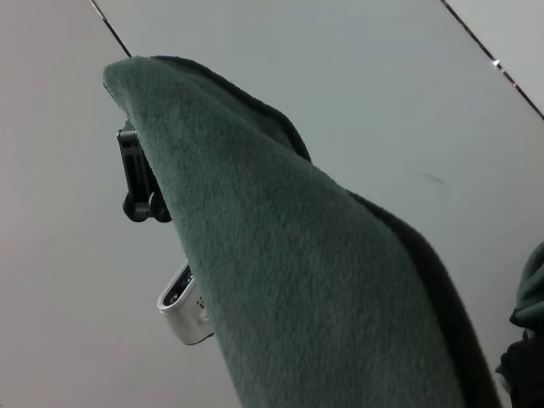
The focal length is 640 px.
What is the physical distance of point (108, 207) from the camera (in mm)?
833

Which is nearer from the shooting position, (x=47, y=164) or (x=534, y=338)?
(x=534, y=338)

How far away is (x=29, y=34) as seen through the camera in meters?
0.917

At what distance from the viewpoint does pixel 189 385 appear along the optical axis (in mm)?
767

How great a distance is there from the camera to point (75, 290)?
807 millimetres

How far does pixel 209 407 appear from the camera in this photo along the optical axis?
759mm

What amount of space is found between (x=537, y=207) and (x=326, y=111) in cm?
29.2

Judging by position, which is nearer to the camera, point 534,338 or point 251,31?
point 534,338

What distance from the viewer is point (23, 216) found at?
2.750 feet

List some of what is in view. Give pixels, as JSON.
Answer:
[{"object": "towel", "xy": [320, 290]}]

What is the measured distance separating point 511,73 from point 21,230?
0.659m

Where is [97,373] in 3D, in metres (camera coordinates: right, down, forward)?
(-0.204, 0.198, 0.778)

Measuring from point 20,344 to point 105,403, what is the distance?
126 mm

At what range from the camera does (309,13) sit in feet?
2.902

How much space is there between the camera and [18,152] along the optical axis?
866mm

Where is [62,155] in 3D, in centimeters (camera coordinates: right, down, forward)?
(-27.3, -6.4, 85.9)

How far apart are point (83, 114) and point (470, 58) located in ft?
1.711
